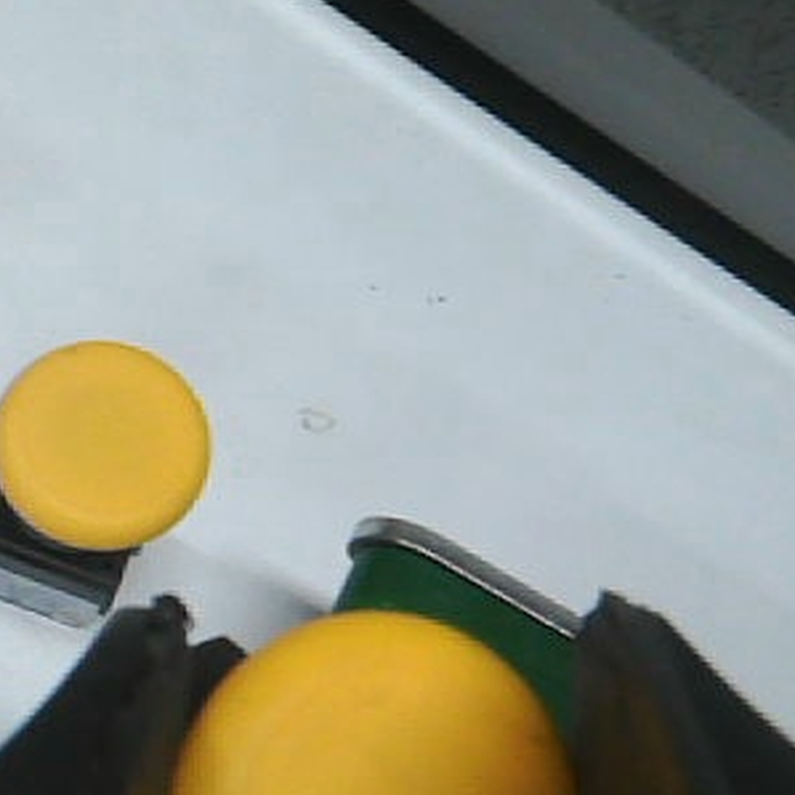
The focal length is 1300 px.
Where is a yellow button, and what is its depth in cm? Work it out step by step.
Pixel: (99, 432)
Edge pixels: (25, 370), (177, 523)
Span in the image = sqrt((177 - 25)**2 + (523 - 370)**2) = 216 px
Physical span ~ 3.8 cm
Depth = focal length * physical span / span in the image = 1300 * 3.8 / 216 = 22.9 cm
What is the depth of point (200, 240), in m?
0.337
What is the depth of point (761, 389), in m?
0.393
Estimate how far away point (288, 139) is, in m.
0.358
